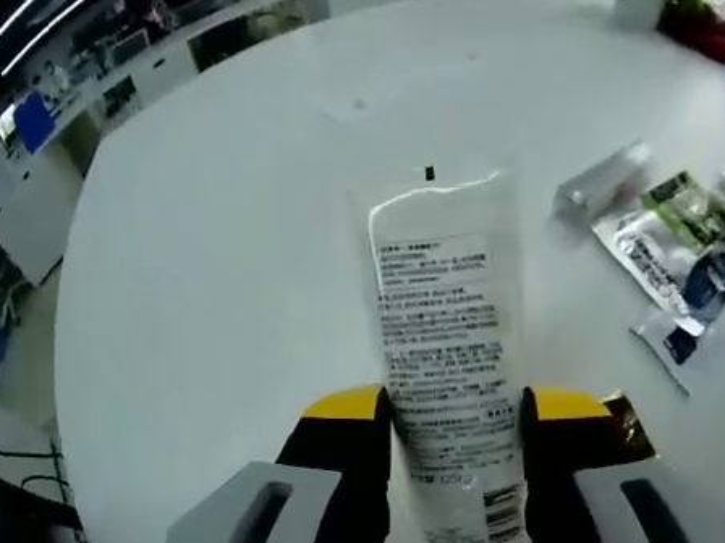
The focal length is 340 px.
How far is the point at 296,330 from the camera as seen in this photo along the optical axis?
0.218m

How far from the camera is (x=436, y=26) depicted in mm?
535

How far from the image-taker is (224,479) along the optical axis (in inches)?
6.71

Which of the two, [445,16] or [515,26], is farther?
[445,16]

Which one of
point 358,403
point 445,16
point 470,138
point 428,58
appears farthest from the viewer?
point 445,16

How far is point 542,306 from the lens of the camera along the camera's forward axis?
7.34 inches

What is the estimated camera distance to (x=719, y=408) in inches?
4.30

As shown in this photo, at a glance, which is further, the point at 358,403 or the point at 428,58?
the point at 428,58

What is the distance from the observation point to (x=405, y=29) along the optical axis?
1.793ft

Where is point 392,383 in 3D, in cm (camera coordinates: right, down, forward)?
(0.9, 3.7, 10.9)

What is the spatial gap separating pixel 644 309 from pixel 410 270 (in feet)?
0.562

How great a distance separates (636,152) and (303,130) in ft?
1.118

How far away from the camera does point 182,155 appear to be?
407 millimetres

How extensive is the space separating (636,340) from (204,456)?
27.8cm

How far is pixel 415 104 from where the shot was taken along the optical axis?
1.147 ft

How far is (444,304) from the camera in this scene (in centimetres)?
10.3

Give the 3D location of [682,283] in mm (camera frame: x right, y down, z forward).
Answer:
(212, 14, 158)

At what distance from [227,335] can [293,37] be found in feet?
2.384

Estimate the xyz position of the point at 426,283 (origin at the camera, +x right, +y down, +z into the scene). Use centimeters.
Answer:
(2.0, 0.4, 10.5)

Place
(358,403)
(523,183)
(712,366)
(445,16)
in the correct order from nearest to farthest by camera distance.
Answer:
(358,403)
(712,366)
(523,183)
(445,16)

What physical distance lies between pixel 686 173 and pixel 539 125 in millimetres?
163

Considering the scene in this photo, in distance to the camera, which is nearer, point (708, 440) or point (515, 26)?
point (708, 440)

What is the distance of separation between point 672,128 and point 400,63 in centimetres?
38.3
